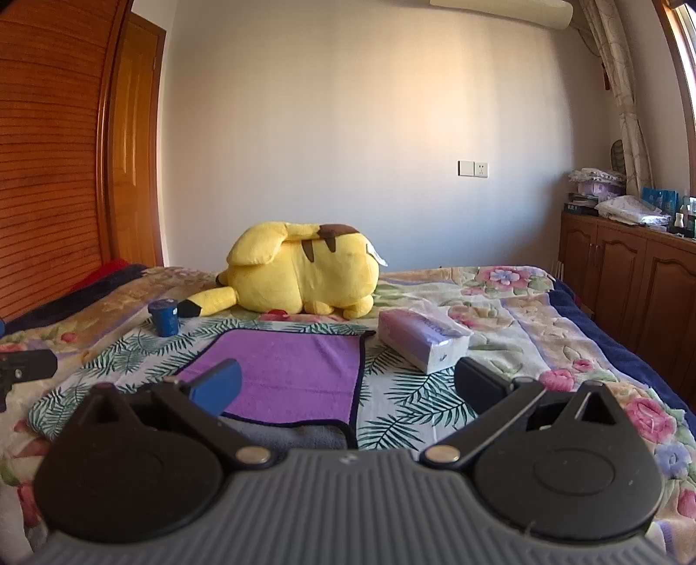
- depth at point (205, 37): 1447 mm
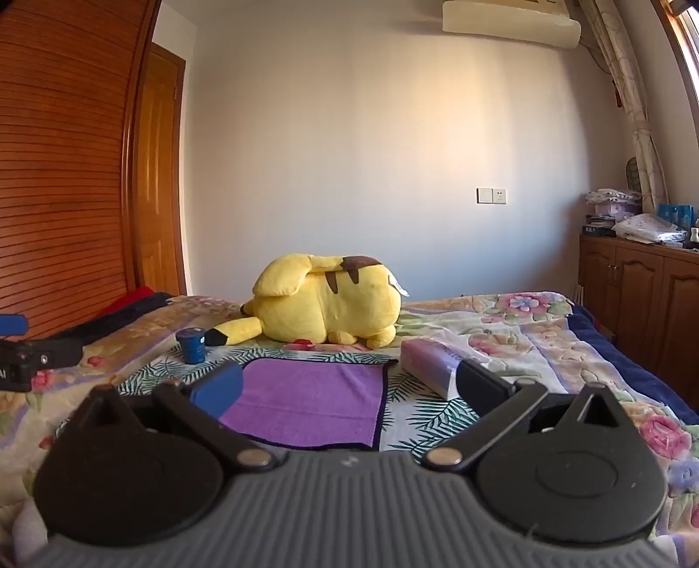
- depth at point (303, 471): 53 mm
